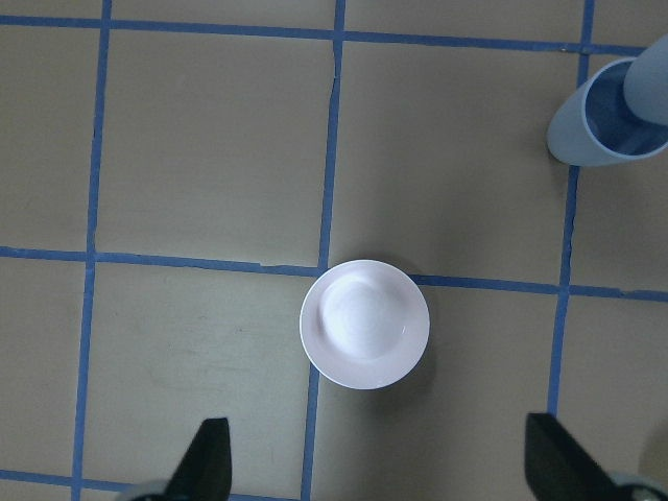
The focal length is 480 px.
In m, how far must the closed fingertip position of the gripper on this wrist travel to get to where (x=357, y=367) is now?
0.32

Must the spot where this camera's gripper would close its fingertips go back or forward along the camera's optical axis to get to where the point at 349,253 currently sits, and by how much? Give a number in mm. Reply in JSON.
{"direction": "forward", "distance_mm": 330}

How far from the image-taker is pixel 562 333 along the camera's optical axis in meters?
0.48

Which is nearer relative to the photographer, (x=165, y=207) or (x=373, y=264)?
(x=373, y=264)

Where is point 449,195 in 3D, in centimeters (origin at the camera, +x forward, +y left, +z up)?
(48.5, -11.3, 5.7)

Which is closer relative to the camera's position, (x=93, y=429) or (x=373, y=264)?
(x=373, y=264)

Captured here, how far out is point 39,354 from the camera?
506 mm

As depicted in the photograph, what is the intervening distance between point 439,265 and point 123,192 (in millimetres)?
332

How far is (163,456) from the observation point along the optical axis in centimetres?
50.3

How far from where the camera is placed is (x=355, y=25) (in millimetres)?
485

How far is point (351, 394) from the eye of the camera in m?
0.49

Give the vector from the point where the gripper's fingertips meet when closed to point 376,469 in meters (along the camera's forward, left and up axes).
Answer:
(0.334, -0.028, -0.164)

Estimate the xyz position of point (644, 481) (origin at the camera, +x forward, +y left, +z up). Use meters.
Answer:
(0.483, -0.309, -0.230)

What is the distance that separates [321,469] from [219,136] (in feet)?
1.17

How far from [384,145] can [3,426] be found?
0.50m

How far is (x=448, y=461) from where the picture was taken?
0.49 m

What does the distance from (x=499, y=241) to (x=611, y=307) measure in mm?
128

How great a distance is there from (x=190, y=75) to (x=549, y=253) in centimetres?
40.4

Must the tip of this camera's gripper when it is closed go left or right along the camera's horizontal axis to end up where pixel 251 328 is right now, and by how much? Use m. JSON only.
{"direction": "left", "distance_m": 0.100}

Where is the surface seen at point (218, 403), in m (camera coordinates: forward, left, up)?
(0.499, 0.122, -0.156)

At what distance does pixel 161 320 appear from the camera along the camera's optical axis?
500 mm

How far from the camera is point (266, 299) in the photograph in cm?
49.5

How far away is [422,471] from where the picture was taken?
492 millimetres

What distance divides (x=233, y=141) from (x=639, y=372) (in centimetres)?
46.9

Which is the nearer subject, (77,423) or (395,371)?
(395,371)
